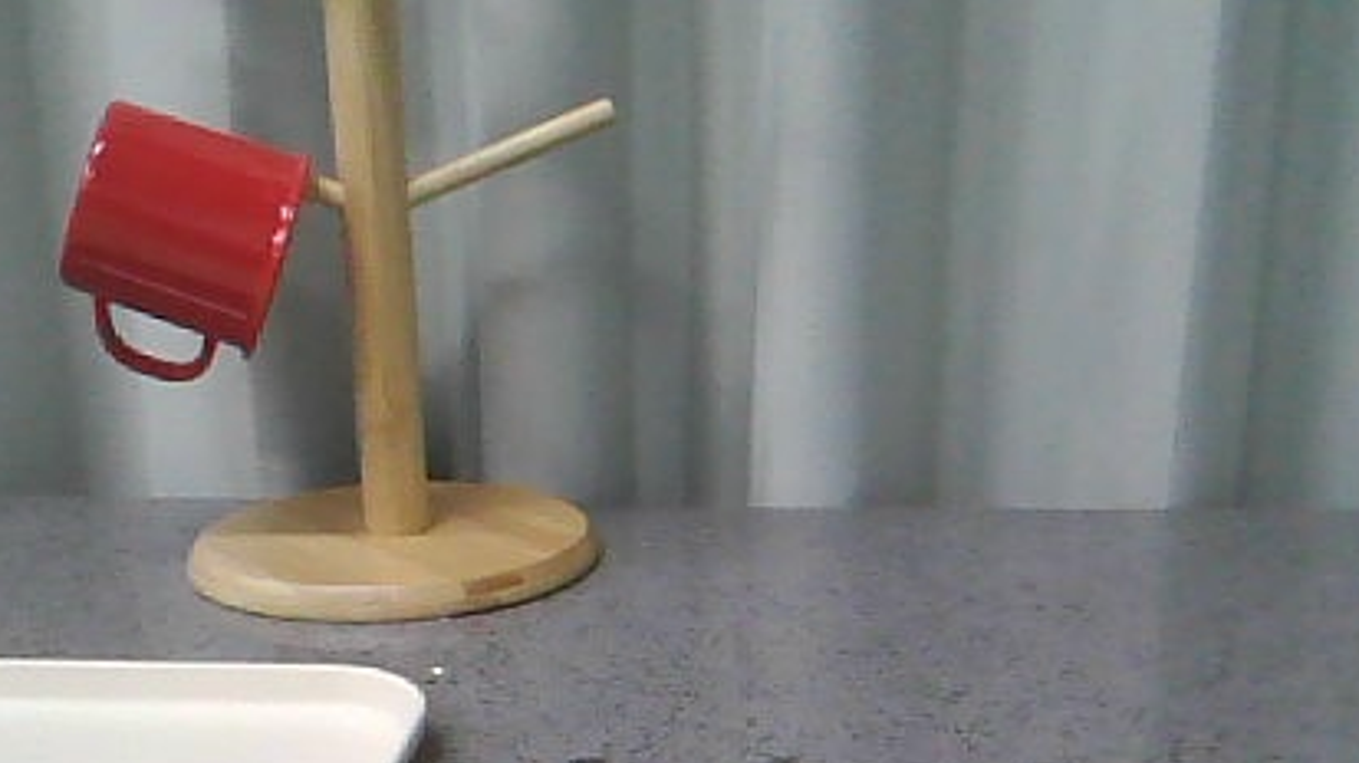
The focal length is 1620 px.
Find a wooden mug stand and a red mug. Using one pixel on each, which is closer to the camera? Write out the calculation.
Wooden mug stand: at (393, 547), depth ~ 58.9 cm
Red mug: at (182, 218), depth ~ 52.3 cm
Compare the depths: 52.3 < 58.9
Answer: red mug
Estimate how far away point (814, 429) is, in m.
0.669
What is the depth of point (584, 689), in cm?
48.9
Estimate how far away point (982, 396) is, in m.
0.672
